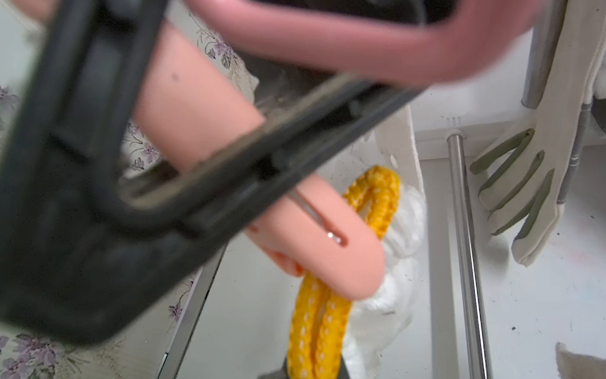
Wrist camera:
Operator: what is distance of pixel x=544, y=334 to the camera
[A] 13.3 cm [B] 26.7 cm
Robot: B
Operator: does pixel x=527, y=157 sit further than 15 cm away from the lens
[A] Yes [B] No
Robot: A
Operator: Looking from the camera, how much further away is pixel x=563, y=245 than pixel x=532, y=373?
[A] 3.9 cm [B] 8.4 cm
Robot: A
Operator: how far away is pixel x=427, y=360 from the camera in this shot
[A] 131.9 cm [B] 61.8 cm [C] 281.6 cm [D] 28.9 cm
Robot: D
